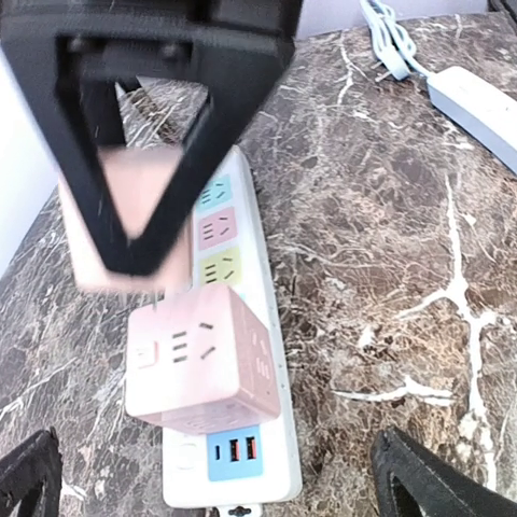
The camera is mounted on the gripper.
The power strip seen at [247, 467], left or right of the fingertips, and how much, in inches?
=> Roughly 0.6 inches to the right.
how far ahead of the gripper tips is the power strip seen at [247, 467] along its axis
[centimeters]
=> About 5.3 centimeters.
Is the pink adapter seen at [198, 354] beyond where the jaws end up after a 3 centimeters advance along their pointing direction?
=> yes
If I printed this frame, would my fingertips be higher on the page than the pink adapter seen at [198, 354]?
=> No.
